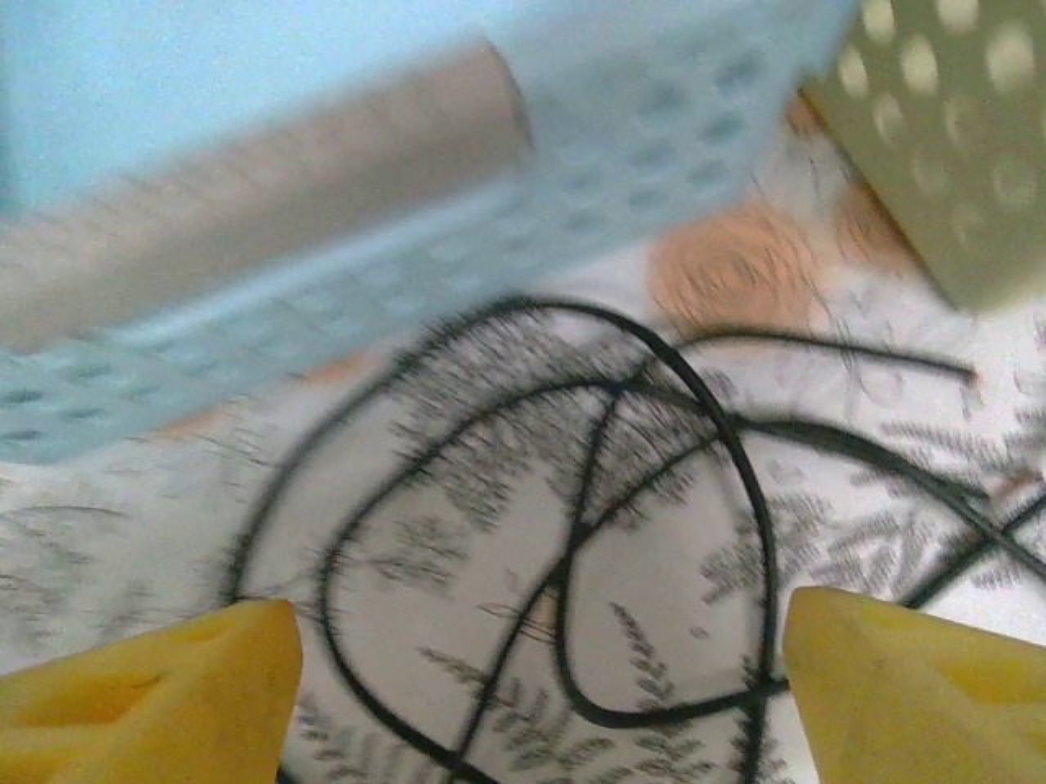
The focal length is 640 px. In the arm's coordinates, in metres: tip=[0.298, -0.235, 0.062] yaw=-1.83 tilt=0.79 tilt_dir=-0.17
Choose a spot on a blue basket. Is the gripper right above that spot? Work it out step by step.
Blue basket: pixel (651, 98)
Spot straight below the gripper: (559, 621)
Offset right in the picture ≈ 0.021 m
Offset up in the picture ≈ 0.080 m
Picture right, in the arm's axes = (cos(yaw), sin(yaw)) = (cos(-1.83), sin(-1.83)) = (-0.256, -0.967)
Picture up, in the arm's axes = (-sin(yaw), cos(yaw)) = (0.967, -0.256)
Move = offset right × picture right + offset up × picture up = 0.021 × (-0.256, -0.967) + 0.080 × (0.967, -0.256) = (0.072, -0.041) m
Goal = tip + move = (0.298, -0.235) + (0.072, -0.041) = (0.370, -0.276) m
Distance to move = √(0.072² + (-0.041)²) = 0.083 m
Lined up (within 0.02 m)? 0.083 ≥ 0.02, so no
